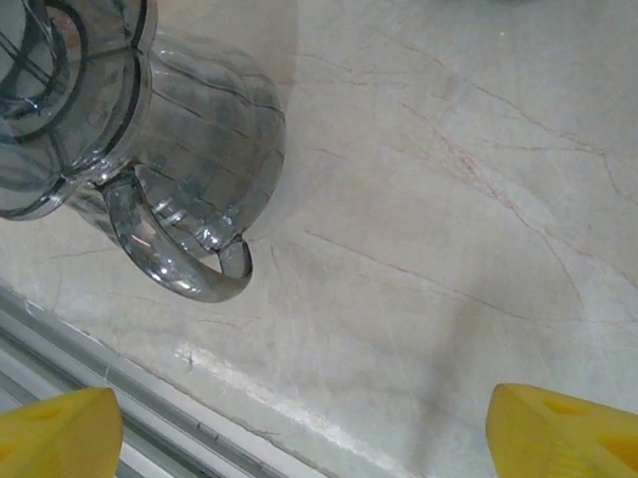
farther from viewpoint the point at (x=283, y=451) vs the point at (x=179, y=28) ... The point at (x=179, y=28)
range to the point at (x=418, y=298) ... 199 millimetres
the point at (x=303, y=460) camera range ... 205 millimetres
the point at (x=66, y=380) depth from viewpoint ... 252 millimetres
distance from camera to the point at (x=160, y=454) ... 228 millimetres
